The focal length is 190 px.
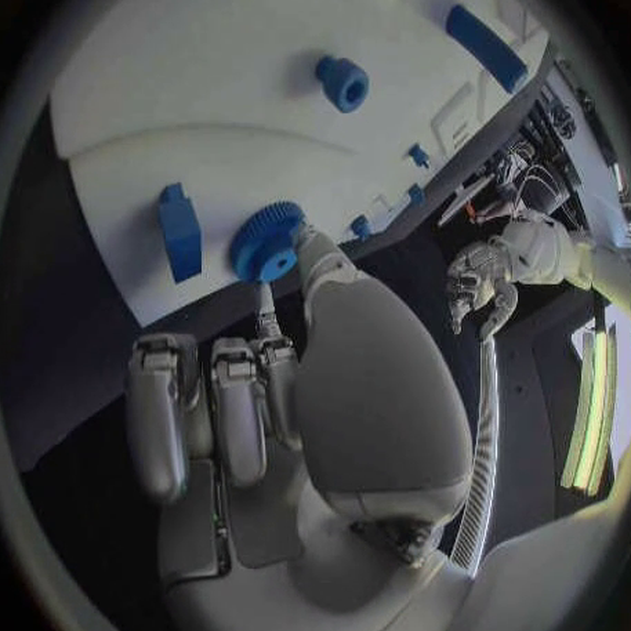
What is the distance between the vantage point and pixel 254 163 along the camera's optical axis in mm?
78

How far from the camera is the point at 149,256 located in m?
0.074

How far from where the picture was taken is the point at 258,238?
115 millimetres

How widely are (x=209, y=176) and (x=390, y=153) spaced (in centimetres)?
14.7

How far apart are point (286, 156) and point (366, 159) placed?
2.96 inches

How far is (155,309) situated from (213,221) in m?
0.074

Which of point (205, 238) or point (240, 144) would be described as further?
point (205, 238)

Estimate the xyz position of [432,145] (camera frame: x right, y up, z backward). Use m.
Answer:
(0.134, 0.157, -0.156)

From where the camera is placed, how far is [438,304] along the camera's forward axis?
1.478 metres

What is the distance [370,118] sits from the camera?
0.089 metres

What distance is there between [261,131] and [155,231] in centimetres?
6.1

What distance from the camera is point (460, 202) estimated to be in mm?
1099

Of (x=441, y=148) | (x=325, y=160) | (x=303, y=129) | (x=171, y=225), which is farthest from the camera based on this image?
(x=441, y=148)

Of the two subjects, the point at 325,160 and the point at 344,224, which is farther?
the point at 344,224

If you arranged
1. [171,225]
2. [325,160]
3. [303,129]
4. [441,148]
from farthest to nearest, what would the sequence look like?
[441,148] → [325,160] → [303,129] → [171,225]

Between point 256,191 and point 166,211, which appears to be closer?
point 166,211

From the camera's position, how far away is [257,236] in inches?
4.45

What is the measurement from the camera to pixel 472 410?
121.0cm

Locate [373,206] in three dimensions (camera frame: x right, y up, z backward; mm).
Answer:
(73, 111, -215)

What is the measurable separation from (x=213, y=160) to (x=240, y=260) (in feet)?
0.202

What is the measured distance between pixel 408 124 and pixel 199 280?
0.618ft

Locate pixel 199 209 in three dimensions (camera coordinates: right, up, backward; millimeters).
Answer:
(-57, 43, -77)

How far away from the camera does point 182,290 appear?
117 millimetres
